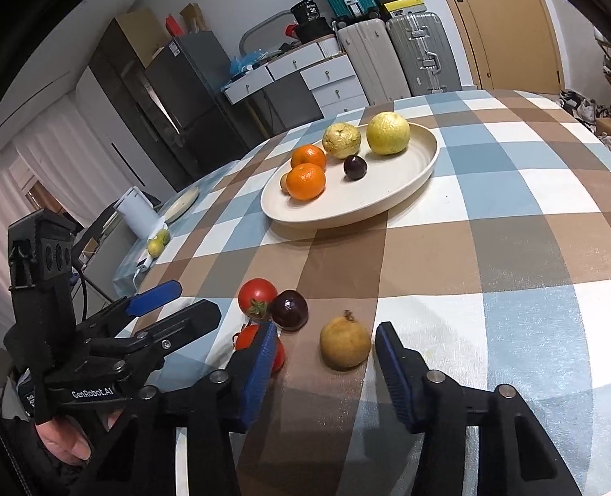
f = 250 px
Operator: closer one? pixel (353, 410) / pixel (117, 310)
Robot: pixel (353, 410)
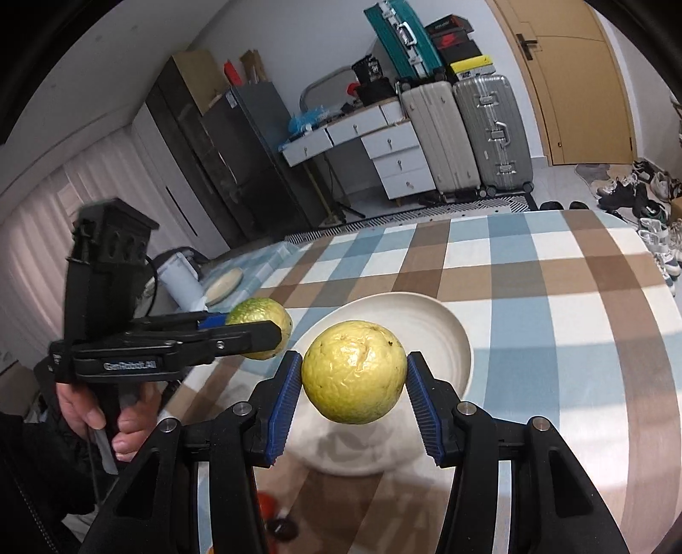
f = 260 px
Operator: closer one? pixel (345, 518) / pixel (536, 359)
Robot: pixel (345, 518)
